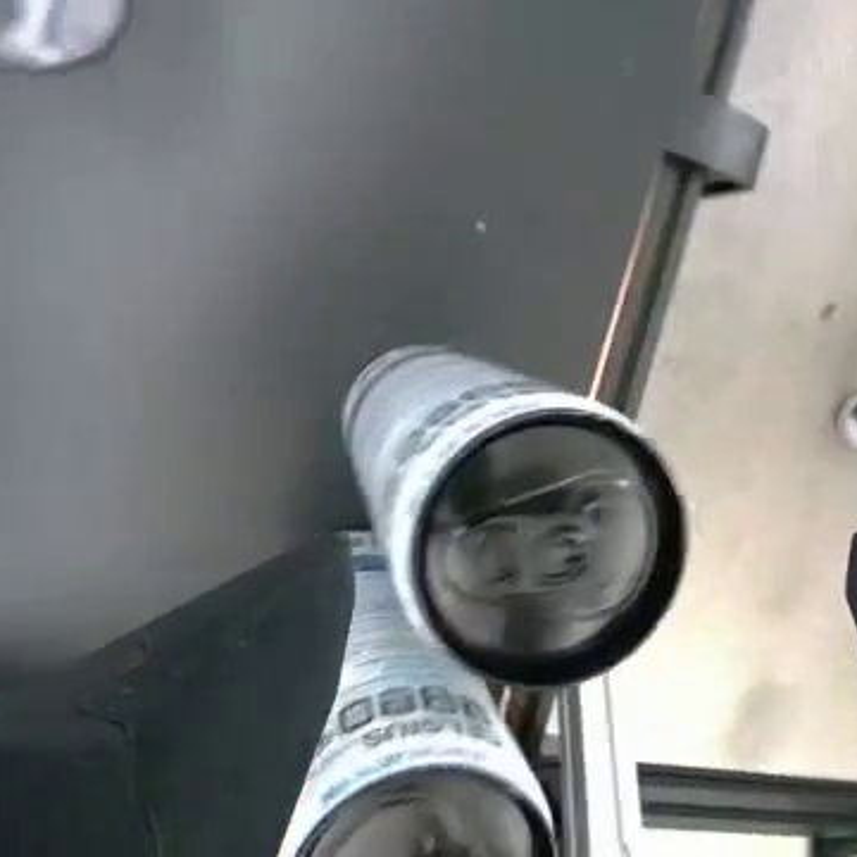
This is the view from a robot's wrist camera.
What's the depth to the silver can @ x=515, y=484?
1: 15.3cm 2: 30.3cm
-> 1: 15.3cm
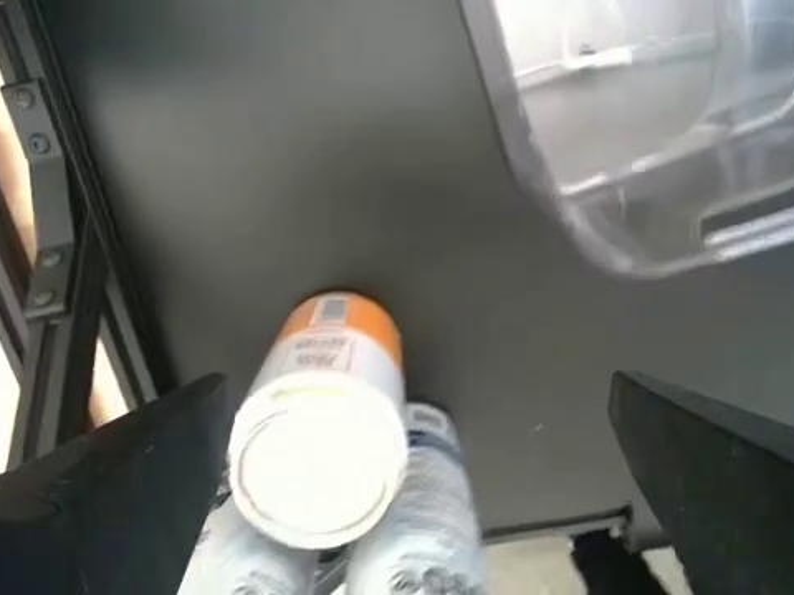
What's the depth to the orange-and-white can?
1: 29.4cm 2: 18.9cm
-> 2: 18.9cm
